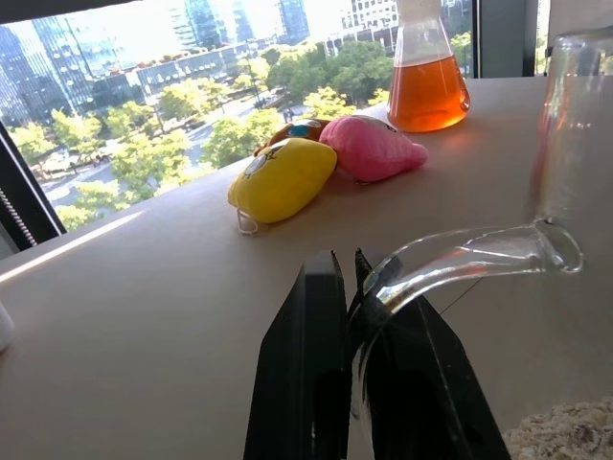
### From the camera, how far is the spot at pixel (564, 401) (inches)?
4.9 in

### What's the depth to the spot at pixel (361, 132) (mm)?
352 mm

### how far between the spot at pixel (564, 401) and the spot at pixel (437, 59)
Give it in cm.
38.8 cm

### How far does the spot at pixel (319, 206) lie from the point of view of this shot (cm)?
33.1 cm

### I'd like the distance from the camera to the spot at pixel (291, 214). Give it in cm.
33.2 cm

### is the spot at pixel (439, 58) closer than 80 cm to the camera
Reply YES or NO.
YES

